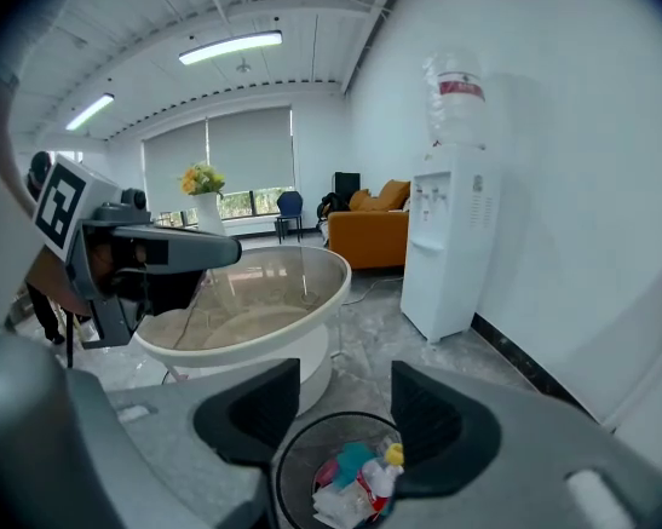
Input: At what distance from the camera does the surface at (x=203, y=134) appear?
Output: 2.81 metres
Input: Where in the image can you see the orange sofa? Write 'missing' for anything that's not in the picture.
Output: (x=374, y=236)
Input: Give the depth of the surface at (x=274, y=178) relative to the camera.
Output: 3.38 metres
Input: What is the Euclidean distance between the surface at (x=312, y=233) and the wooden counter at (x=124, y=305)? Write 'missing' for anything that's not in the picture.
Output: missing
